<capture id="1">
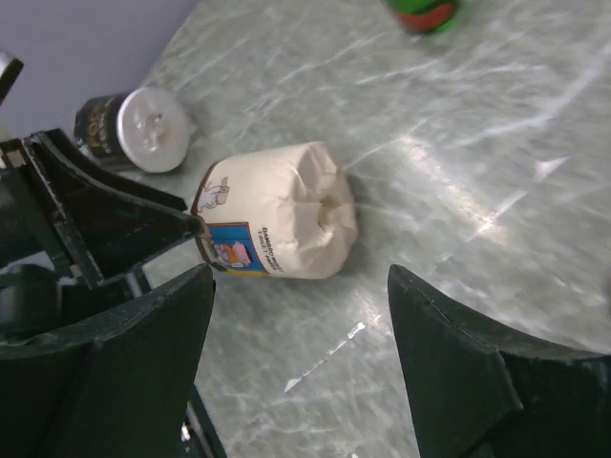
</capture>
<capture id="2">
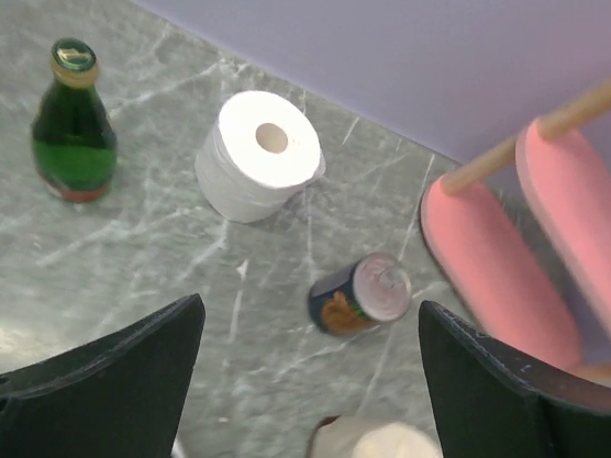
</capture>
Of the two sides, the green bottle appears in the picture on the left.
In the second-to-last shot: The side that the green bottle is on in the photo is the right.
